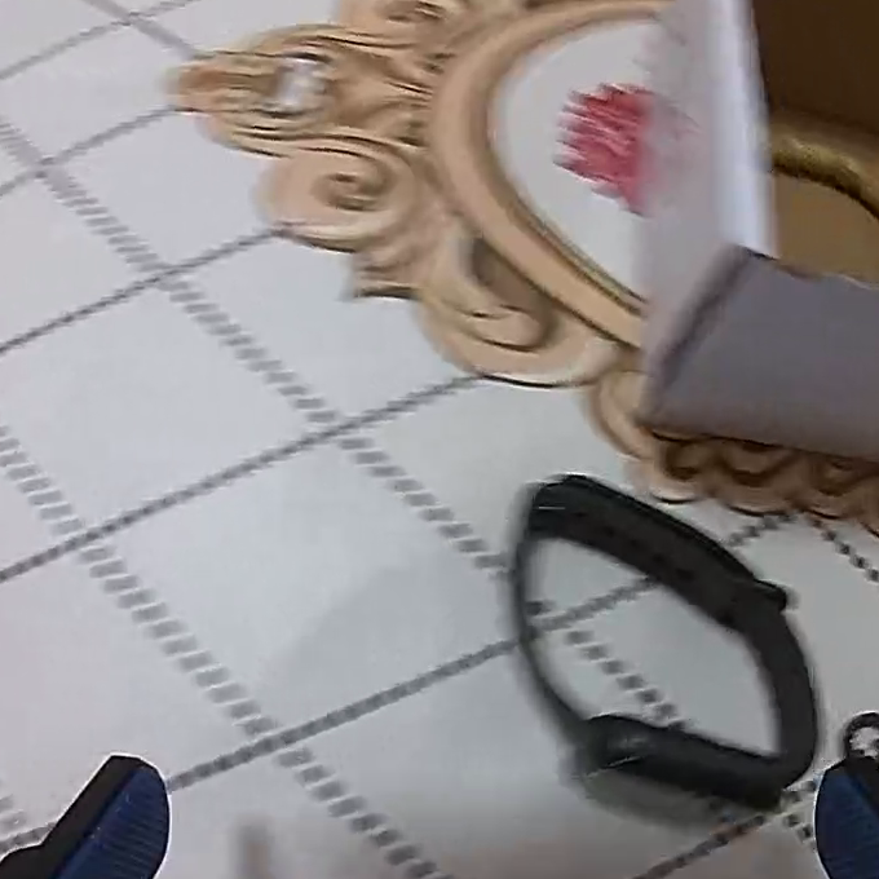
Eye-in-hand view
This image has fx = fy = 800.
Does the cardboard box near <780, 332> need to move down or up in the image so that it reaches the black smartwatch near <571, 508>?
Down.

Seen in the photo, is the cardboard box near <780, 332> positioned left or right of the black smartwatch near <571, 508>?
Right.

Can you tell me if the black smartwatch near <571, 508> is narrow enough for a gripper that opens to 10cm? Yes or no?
Yes.

